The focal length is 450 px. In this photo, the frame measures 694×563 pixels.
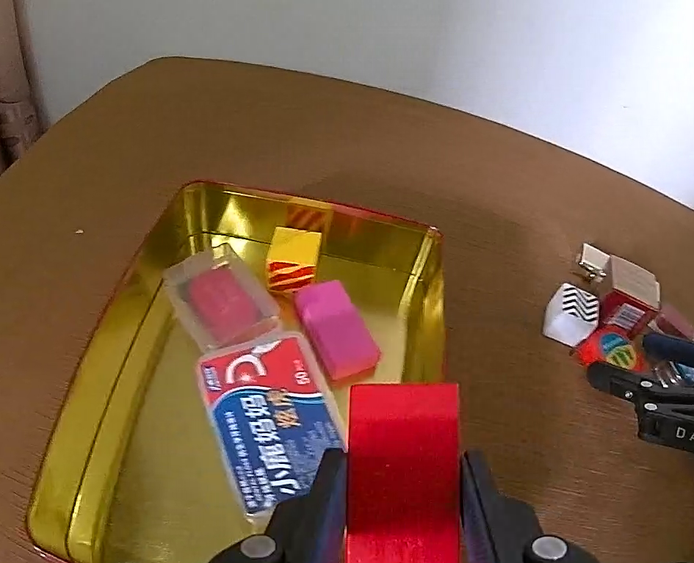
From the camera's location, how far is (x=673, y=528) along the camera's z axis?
0.21 m

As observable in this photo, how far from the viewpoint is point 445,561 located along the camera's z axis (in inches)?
3.92

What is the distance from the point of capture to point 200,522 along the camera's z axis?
19.5 centimetres

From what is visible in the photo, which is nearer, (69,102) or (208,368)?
(208,368)

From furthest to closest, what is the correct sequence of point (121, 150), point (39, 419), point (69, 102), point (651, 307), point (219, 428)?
point (69, 102) > point (121, 150) > point (651, 307) > point (39, 419) > point (219, 428)

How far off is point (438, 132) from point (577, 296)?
253 mm

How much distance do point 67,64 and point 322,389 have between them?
0.74 m

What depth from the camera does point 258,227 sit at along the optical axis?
296mm

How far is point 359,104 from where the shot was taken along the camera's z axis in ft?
1.58

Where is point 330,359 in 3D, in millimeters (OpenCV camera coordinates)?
(-9, 43, 246)

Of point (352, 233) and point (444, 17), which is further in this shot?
point (444, 17)

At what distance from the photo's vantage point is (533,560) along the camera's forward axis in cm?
6.4

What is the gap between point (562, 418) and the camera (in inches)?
10.08

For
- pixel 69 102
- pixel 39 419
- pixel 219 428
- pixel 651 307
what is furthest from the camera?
pixel 69 102

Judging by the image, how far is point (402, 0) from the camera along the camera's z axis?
0.44m

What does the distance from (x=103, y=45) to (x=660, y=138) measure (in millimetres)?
792

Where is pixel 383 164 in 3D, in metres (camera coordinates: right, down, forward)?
(0.032, -0.109, 0.407)

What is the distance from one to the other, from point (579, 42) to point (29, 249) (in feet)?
1.87

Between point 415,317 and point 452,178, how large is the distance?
18.2cm

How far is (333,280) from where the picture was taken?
0.921 feet

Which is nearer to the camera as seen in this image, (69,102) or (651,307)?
(651,307)

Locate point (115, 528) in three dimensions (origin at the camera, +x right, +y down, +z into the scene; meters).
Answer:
(-0.123, 0.120, 0.184)
